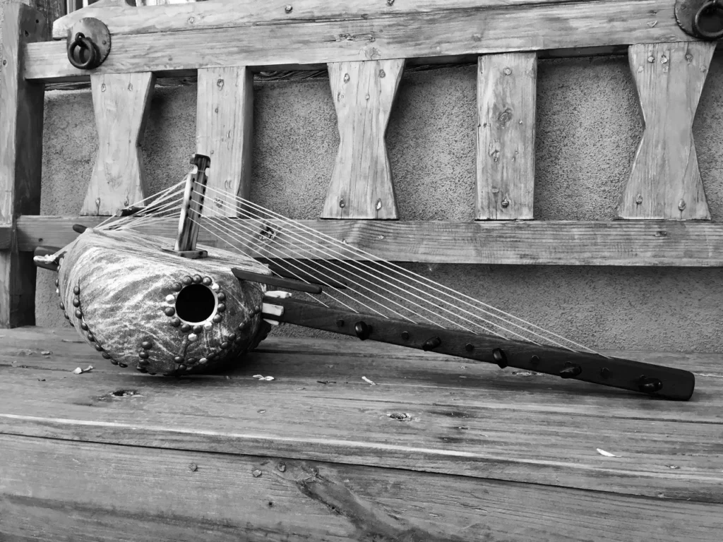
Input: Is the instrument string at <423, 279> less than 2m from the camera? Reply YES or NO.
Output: YES.
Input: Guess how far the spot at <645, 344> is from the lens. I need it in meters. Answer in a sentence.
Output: Its depth is about 1.33m.
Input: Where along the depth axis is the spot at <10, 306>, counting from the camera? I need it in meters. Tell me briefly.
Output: Roughly 1.45m.
